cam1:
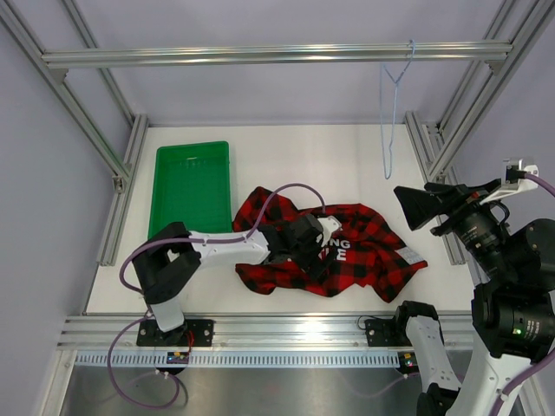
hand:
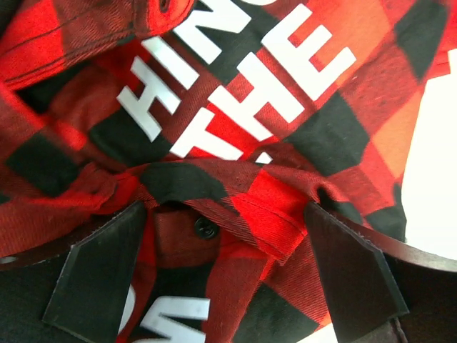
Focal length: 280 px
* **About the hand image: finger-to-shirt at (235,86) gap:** 6.4 centimeters
